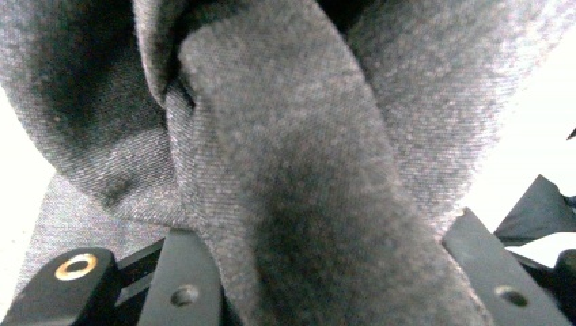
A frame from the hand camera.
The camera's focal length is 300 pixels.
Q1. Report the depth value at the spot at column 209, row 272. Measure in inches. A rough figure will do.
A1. 3 inches

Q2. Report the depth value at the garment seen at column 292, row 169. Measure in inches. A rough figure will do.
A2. 2 inches

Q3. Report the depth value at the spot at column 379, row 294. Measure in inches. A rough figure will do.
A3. 2 inches

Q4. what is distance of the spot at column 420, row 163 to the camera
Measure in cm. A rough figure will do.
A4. 6 centimetres

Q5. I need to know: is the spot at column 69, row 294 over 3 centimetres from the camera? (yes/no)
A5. Yes

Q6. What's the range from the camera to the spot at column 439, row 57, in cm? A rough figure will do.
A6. 6 centimetres

